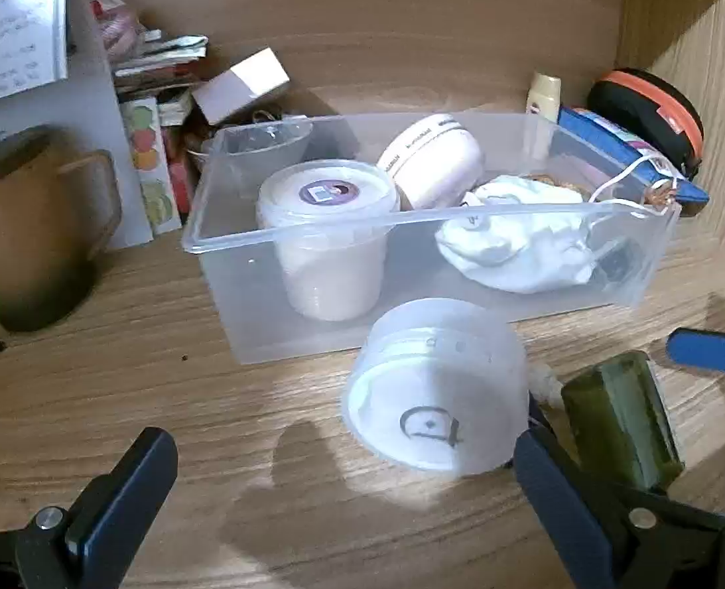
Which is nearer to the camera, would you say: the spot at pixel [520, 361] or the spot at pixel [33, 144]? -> spot at pixel [520, 361]
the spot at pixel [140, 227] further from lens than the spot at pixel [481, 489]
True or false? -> true
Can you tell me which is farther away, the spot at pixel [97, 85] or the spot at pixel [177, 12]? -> spot at pixel [177, 12]
